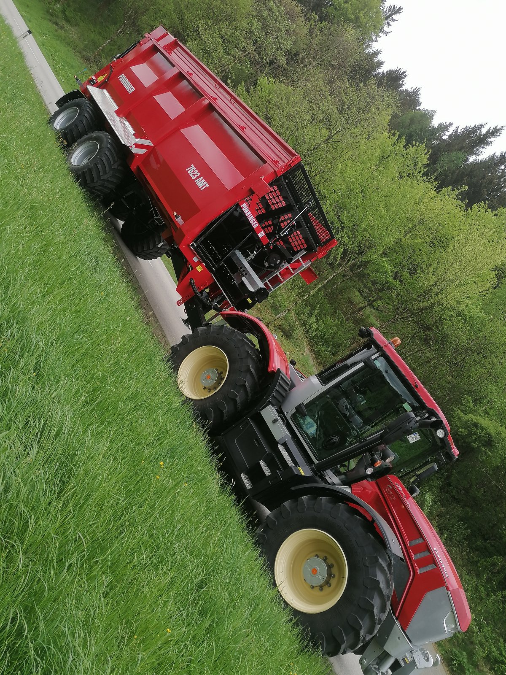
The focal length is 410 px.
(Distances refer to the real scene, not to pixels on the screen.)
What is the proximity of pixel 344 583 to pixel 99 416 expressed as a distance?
8.22ft

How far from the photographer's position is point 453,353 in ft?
46.4

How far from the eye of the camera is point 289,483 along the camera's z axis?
157 inches

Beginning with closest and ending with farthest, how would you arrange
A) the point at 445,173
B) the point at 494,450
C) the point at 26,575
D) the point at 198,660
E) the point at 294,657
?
1. the point at 26,575
2. the point at 198,660
3. the point at 294,657
4. the point at 494,450
5. the point at 445,173

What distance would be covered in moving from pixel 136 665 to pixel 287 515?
2456mm

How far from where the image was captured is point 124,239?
25.0ft

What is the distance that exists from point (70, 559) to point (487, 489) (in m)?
13.6

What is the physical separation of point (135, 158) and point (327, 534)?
5.51m

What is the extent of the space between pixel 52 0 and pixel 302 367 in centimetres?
1861

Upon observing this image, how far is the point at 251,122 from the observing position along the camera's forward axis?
614 centimetres

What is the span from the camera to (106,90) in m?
7.55

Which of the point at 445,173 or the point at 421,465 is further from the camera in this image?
the point at 445,173

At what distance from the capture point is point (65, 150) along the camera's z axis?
6.68m

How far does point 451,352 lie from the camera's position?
14.2m

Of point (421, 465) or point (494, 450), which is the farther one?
point (494, 450)

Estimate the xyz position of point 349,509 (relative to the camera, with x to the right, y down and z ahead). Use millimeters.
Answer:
(856, 1526, 3668)

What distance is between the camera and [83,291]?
3086 millimetres

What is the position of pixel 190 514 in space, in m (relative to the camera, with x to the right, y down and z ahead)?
(-0.36, 1.01, 2.36)

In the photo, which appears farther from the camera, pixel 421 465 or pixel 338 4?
pixel 338 4

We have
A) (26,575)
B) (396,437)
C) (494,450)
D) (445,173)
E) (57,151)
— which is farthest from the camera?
(445,173)

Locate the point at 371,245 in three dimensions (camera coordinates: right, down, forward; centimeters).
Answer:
(404, -315, 1411)

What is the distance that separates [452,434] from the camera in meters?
12.7

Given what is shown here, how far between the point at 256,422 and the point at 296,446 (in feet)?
1.60
